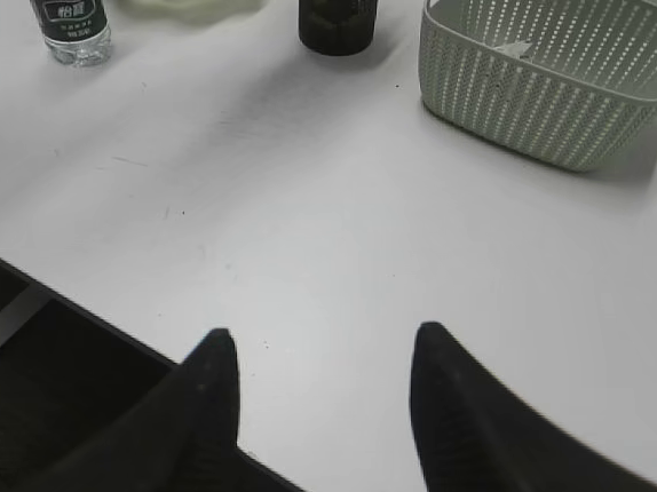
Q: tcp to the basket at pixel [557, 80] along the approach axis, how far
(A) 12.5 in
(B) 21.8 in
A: (A) 12.5 in
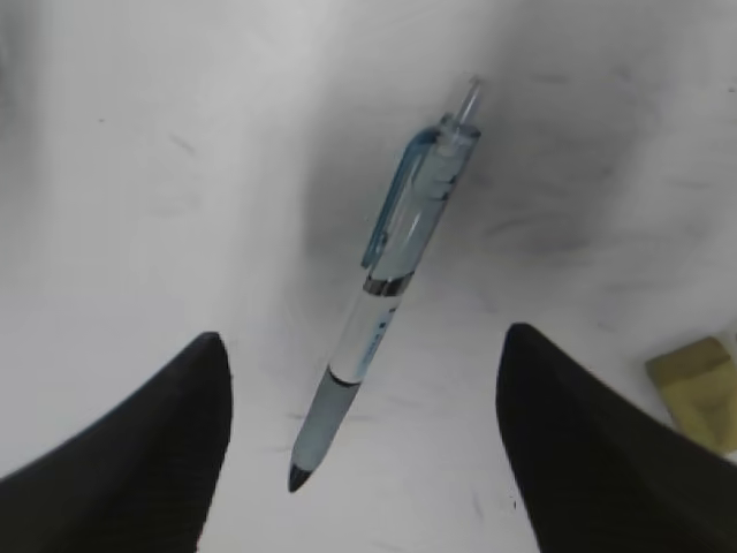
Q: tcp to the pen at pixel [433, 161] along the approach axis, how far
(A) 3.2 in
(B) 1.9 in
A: (B) 1.9 in
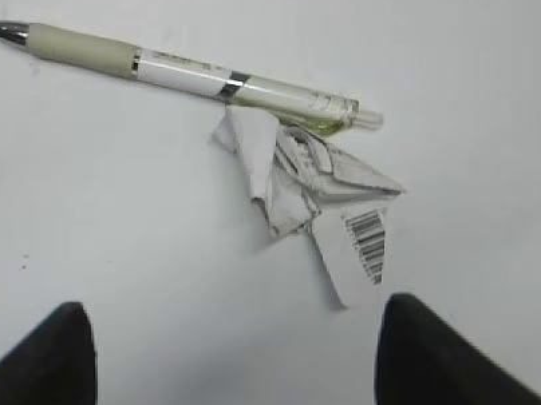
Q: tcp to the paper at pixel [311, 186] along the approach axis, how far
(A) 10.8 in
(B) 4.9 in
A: (B) 4.9 in
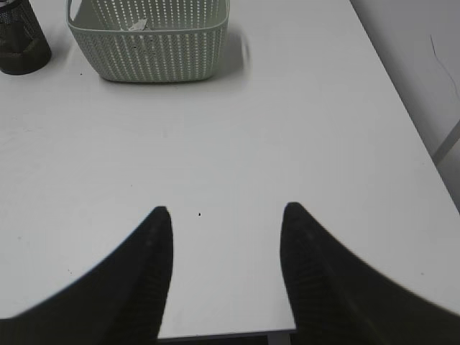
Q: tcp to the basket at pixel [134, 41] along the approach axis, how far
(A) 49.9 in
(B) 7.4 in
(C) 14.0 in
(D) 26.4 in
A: (C) 14.0 in
